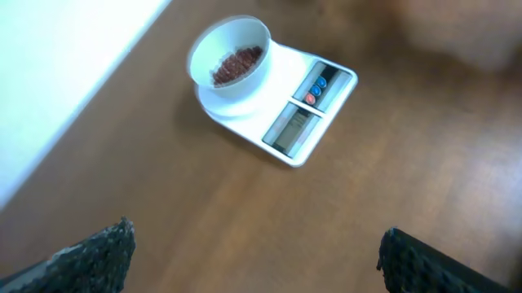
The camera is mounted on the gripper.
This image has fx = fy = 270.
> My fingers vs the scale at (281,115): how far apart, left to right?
Right by 2.7 cm.
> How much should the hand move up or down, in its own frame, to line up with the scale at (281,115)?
Down by 4.6 cm.
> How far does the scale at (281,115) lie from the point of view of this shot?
Around 35.7 cm.
